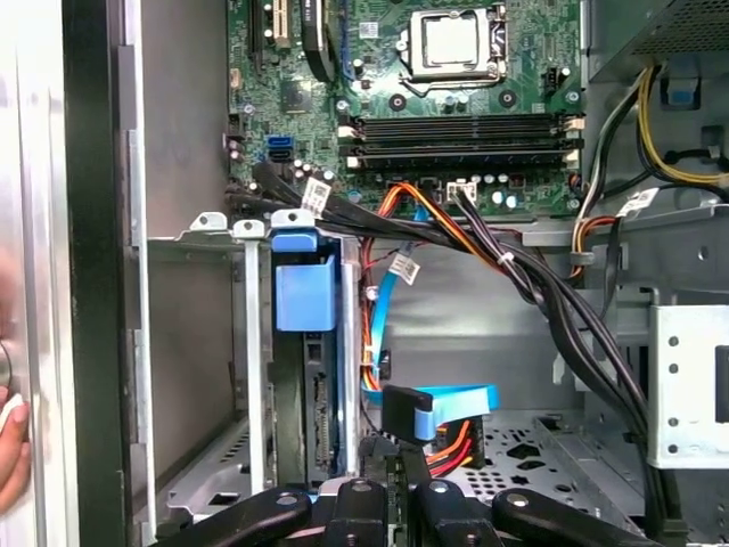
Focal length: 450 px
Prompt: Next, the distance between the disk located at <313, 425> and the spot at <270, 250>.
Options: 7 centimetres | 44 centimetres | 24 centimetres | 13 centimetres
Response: 7 centimetres

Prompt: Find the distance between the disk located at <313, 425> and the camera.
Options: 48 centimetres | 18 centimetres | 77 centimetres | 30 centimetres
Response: 18 centimetres

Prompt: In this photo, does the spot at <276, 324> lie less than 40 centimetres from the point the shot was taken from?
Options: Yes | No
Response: Yes

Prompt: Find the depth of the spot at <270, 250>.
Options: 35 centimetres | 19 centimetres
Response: 19 centimetres

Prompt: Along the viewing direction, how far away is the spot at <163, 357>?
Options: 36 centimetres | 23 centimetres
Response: 23 centimetres

